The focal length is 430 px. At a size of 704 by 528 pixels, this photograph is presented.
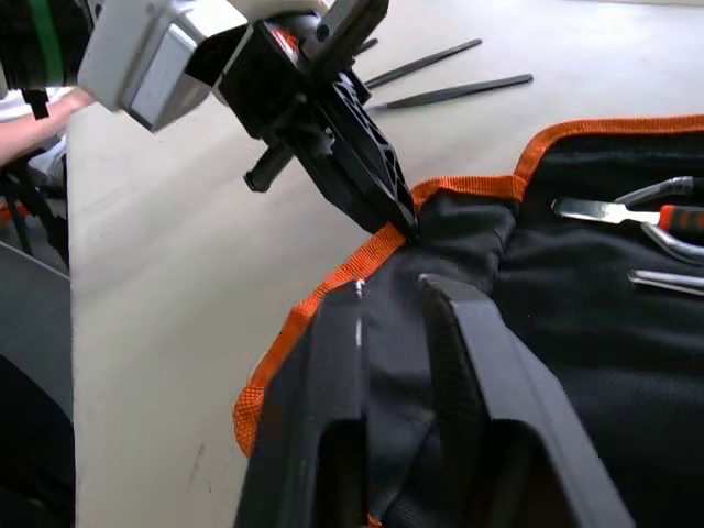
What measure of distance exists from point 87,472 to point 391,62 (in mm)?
300

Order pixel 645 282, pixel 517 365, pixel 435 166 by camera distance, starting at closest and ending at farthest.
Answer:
pixel 517 365, pixel 645 282, pixel 435 166

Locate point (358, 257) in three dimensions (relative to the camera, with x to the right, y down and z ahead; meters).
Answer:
(0.002, -0.002, 0.157)

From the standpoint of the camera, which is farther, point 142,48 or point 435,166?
point 435,166

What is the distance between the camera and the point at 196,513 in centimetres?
12.5

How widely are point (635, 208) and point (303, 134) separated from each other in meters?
0.121

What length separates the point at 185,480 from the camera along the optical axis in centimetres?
13.4

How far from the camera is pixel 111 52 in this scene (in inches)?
5.08

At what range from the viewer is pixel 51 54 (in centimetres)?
16.8

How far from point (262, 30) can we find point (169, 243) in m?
0.134

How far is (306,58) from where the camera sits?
0.513 ft

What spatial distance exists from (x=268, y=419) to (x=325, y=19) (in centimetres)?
13.9

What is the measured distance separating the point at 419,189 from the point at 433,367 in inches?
4.88

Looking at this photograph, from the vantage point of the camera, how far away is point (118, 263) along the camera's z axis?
0.240 m

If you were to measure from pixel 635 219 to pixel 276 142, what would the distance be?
13.4 cm

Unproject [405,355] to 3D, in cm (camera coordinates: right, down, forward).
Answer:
(1.4, 2.4, 11.1)

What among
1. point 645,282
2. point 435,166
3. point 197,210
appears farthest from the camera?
point 197,210

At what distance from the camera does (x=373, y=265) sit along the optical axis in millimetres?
156

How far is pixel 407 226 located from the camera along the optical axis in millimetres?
165

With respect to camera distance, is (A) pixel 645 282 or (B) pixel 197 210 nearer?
(A) pixel 645 282

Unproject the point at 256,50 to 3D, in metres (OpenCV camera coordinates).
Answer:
(-0.033, -0.074, 0.149)

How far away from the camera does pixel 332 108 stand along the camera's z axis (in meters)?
0.170
